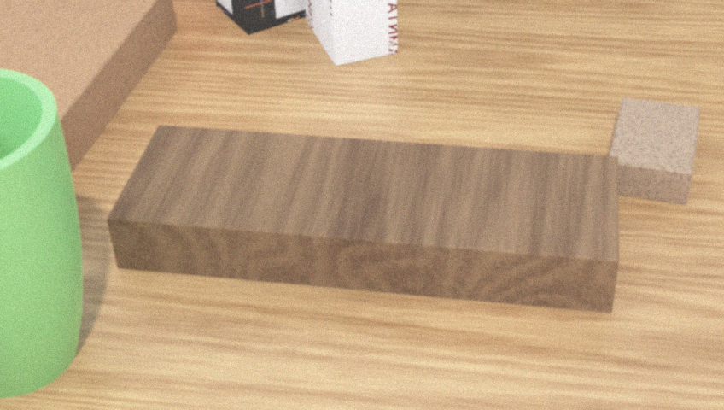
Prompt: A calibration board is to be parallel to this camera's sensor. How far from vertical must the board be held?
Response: 38 degrees

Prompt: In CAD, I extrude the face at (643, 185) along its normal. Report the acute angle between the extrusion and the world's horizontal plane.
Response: 0 degrees

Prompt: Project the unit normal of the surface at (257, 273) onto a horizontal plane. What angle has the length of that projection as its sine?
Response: 90 degrees

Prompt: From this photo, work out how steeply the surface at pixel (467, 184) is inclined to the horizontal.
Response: 0 degrees

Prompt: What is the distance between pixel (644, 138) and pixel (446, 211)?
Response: 10.9 centimeters

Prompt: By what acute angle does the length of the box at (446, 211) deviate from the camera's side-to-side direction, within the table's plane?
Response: 10 degrees

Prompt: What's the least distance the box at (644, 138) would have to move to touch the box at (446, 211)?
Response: 0.9 centimeters

